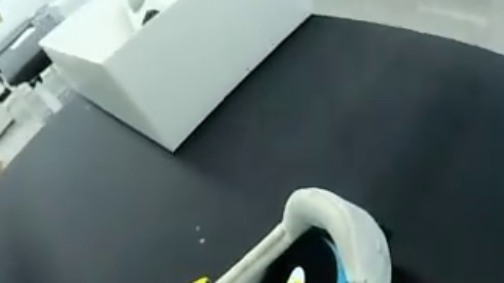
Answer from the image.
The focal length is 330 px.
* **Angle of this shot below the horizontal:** 44 deg
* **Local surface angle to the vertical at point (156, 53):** 3 deg
